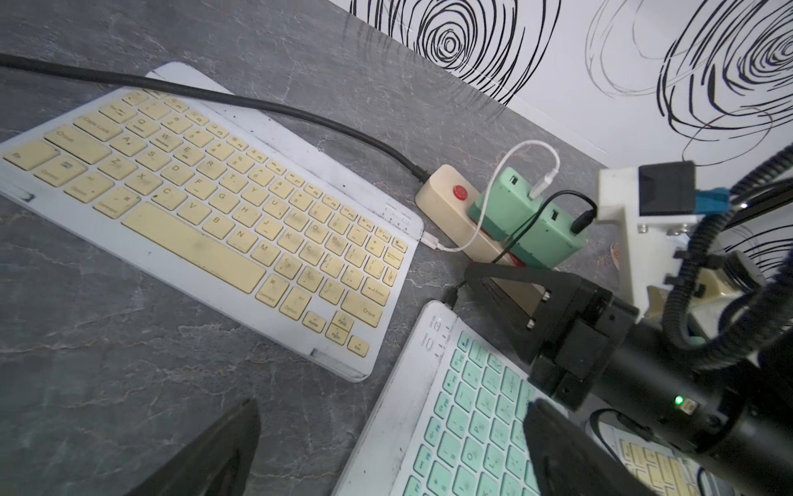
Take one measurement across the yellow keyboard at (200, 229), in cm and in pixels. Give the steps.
True size ~ 12.5 cm
Endpoints: (171, 284), (251, 135)
Apparent size = sqrt((251 - 171)**2 + (284 - 135)**2) = 169 px
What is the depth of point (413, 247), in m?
0.246
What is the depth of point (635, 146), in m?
0.553
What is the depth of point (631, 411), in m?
0.162
